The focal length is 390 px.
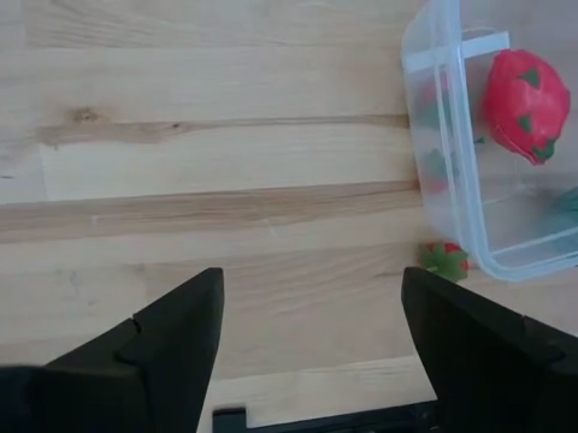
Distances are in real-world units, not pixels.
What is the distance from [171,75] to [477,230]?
0.671 ft

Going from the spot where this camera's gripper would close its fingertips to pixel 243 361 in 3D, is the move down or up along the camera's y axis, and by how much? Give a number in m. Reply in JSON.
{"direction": "down", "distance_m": 0.088}

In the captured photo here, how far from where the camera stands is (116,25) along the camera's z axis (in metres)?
0.237

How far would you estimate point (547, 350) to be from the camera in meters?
0.061

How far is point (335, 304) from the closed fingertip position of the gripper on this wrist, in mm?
191

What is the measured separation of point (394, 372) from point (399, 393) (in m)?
0.020

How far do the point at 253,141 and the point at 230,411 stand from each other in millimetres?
202

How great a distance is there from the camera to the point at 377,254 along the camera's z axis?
0.958ft

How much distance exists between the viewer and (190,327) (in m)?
0.077

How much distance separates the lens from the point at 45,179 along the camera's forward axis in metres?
0.244

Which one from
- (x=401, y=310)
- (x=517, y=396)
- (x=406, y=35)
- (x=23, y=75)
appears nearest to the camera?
(x=517, y=396)

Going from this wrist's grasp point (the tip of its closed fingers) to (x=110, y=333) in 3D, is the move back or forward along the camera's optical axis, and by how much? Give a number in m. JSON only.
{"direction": "back", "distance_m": 0.042}

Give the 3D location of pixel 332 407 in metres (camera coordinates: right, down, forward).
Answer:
(0.035, 0.151, 0.307)

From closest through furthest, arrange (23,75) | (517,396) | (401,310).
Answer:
(517,396)
(23,75)
(401,310)

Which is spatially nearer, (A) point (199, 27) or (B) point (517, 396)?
(B) point (517, 396)

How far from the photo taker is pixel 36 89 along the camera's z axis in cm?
23.5

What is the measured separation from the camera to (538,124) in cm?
24.6

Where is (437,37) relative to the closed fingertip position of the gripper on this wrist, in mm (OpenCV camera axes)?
(69, -113, 93)

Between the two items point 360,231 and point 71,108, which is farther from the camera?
point 360,231

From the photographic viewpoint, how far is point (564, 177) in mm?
310

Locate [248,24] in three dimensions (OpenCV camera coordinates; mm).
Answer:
(-26, -124, 251)

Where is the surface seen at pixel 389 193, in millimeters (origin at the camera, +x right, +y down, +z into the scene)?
(73, -17, 286)

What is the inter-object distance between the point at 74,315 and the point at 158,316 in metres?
0.228

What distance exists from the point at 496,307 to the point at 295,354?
0.766 ft

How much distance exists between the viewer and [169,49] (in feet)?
0.804
